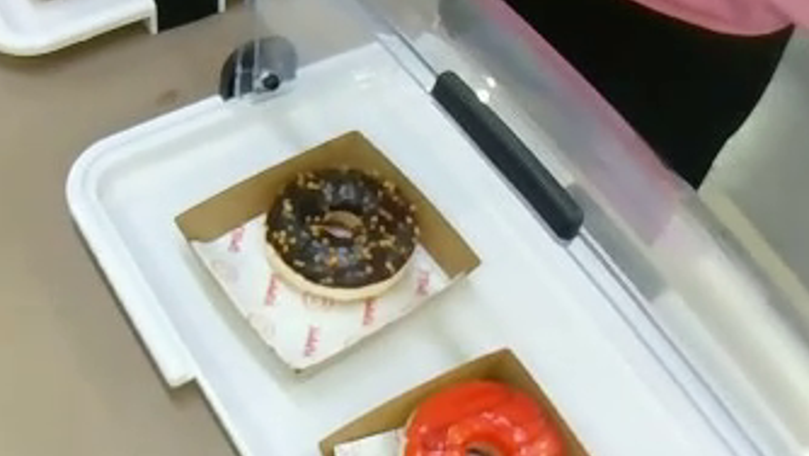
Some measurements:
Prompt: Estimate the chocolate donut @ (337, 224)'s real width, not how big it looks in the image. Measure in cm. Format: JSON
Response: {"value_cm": 9.2}

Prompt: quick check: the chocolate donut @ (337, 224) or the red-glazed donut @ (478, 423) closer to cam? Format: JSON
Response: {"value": "red-glazed donut"}

